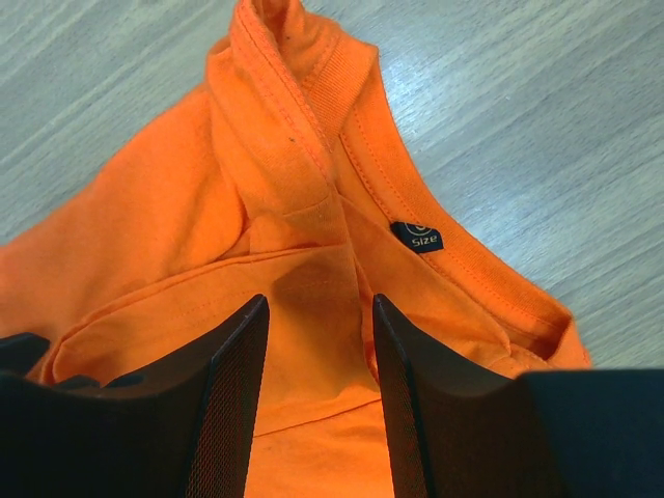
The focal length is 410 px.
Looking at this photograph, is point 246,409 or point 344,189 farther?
point 344,189

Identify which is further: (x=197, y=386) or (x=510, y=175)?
(x=510, y=175)

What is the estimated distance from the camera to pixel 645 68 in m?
0.162

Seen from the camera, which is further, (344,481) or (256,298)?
(344,481)

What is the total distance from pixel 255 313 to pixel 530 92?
0.140 meters

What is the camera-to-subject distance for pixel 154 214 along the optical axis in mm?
164

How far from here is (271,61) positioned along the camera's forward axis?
12.0 cm

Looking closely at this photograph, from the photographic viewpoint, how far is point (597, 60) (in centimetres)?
16.2

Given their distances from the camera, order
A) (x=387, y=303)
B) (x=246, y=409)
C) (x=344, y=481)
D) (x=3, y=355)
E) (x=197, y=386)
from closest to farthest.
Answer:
(x=197, y=386), (x=246, y=409), (x=387, y=303), (x=3, y=355), (x=344, y=481)

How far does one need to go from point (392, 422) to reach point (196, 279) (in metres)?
0.101

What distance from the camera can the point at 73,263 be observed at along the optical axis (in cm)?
17.2

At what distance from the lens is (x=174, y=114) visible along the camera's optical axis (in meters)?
0.153

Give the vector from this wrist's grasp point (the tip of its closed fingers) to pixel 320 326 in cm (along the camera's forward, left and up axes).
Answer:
(1.0, 0.0, -1.0)

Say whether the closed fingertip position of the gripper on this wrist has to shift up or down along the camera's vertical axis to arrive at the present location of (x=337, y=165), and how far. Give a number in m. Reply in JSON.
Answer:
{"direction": "up", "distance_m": 0.055}

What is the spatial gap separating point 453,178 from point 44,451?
16.4 centimetres

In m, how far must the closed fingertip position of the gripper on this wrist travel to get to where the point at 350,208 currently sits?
0.042

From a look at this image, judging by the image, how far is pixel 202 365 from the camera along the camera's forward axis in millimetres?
85

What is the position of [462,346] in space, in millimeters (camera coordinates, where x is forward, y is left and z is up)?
(160, -50, -37)

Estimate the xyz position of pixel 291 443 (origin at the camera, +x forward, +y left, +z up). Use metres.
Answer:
(0.198, 0.021, -0.094)

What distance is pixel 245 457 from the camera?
0.111 metres

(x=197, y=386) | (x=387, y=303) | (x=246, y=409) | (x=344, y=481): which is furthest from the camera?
(x=344, y=481)

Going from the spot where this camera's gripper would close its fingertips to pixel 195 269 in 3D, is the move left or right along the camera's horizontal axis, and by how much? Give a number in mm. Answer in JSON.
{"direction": "left", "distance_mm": 52}

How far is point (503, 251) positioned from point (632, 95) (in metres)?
0.080

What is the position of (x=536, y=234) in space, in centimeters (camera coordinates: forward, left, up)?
(17.8, -8.9, 0.7)

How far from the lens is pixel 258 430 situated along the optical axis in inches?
7.68

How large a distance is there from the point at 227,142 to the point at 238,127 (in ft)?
0.042

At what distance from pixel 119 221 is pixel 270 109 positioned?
86 millimetres
